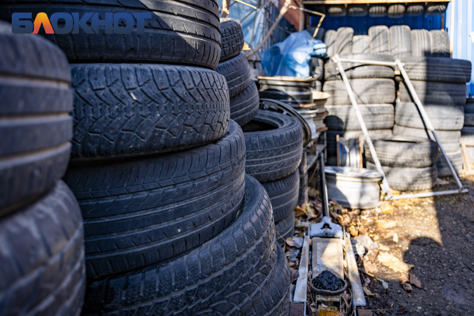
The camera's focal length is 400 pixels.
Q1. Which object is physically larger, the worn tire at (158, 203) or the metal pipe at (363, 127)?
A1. The metal pipe

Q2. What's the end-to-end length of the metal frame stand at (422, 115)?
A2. 4 ft

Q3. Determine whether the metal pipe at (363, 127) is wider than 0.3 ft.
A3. No

